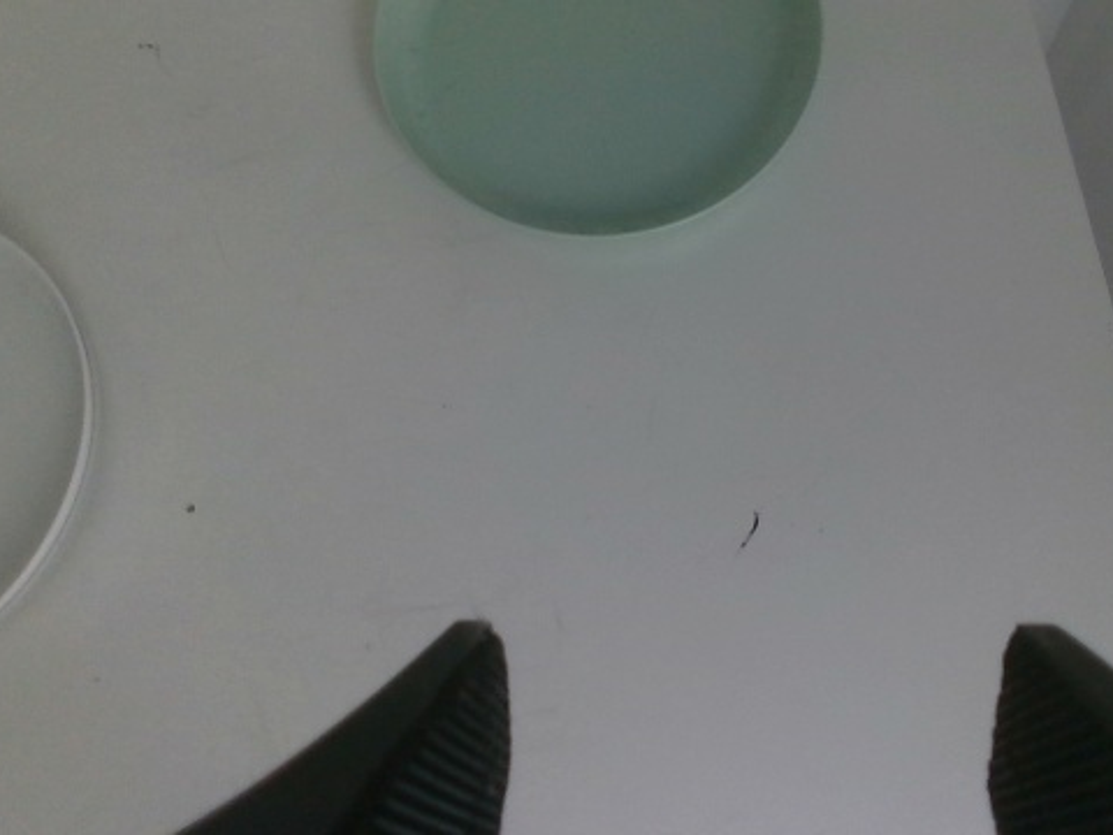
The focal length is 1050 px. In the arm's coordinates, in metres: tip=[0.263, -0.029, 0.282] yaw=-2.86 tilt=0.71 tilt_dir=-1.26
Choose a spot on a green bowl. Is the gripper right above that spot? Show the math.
Green bowl: pixel (594, 96)
Spot straight below the gripper: (733, 780)
Error right in the picture ≈ -0.057 m
Error up in the picture ≈ 0.281 m
Picture right, in the arm's axes = (cos(yaw), sin(yaw)) = (cos(-2.86), sin(-2.86)) = (-0.961, -0.278)
Picture up, in the arm's axes = (-sin(yaw), cos(yaw)) = (0.278, -0.961)
Move = error right × picture right + error up × picture up = -0.057 × (-0.961, -0.278) + 0.281 × (0.278, -0.961) = (0.133, -0.254) m
New position = tip + move = (0.263, -0.029) + (0.133, -0.254) = (0.396, -0.283) m
Length of the move = √(0.133² + (-0.254)²) = 0.287 m
Lined up (within 0.02 m)? 0.287 ≥ 0.02, so no
